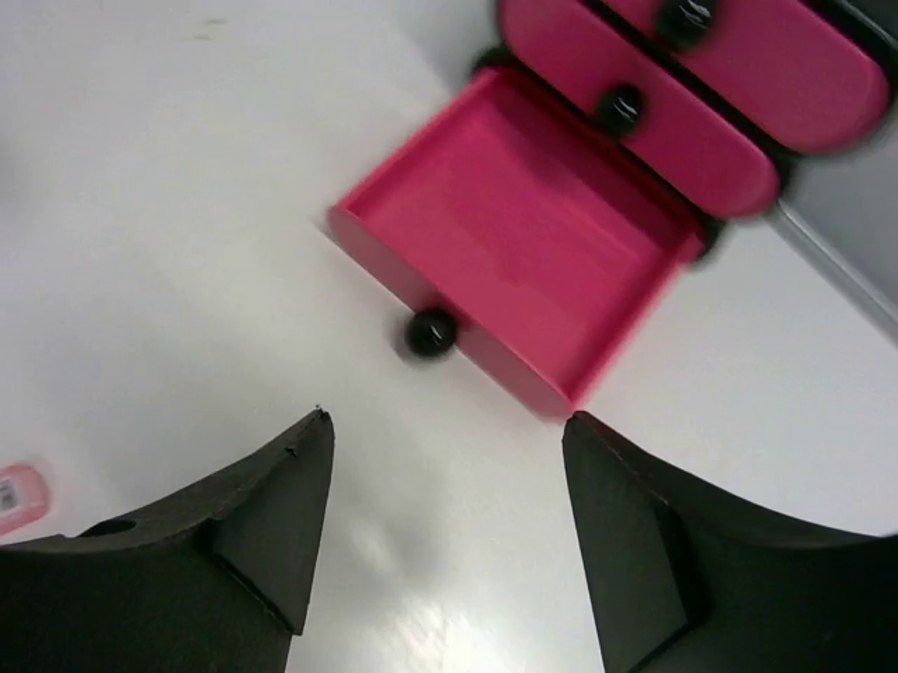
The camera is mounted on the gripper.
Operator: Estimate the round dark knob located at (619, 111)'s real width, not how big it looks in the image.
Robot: 23 millimetres
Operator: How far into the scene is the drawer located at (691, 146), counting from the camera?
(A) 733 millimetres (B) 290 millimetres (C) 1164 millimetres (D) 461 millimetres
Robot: (B)
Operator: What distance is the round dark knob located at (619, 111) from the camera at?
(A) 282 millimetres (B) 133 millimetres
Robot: (A)
